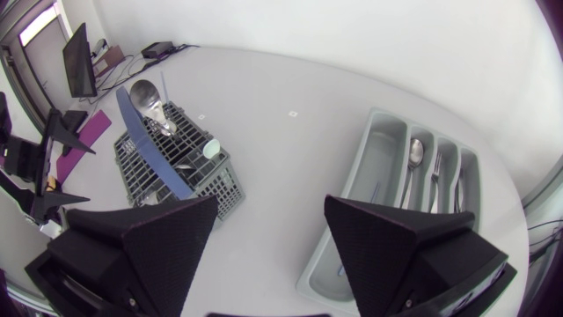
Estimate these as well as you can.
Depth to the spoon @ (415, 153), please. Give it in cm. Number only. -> 32.8
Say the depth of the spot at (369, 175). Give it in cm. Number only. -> 33.5
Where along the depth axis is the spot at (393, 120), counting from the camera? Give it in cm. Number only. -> 34.9
